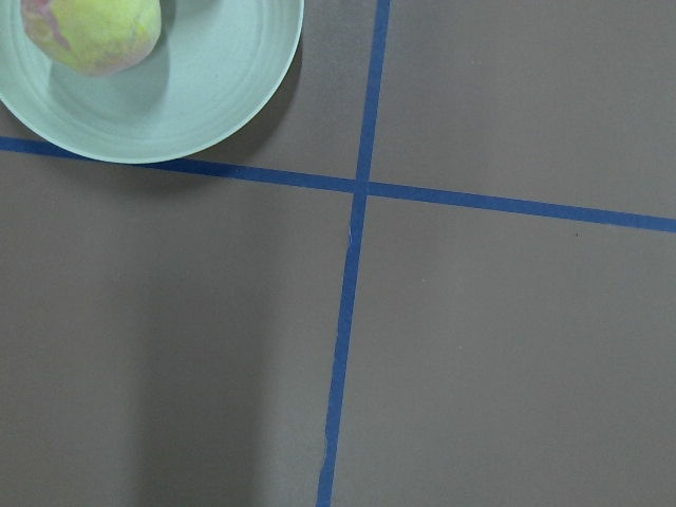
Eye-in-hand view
how far away is point (71, 118) from the camera in this shot
Give it in m. A rough figure will do.
It's roughly 0.35 m from the lens.
how far is point (206, 167) from point (71, 118) in real life
Give it in m. A rough figure will do.
Estimated: 0.10 m.
What is the direct line distance between point (7, 148) and point (658, 171), in m? A rough figure will do.
roughly 0.49 m
From this vantage point, how far off is point (299, 73), in m? A rough figure will do.
Depth: 0.37 m.
How far apart are point (299, 73) and point (406, 143) in real space, point to point, in m? A rough figure will do.
~0.10 m
How far is point (206, 167) from where the picture was taken, in m? A rough figure will do.
The camera is 0.36 m from point (206, 167).
depth of point (406, 143)
Give it in m. A rough figure will do.
Close to 0.37 m.
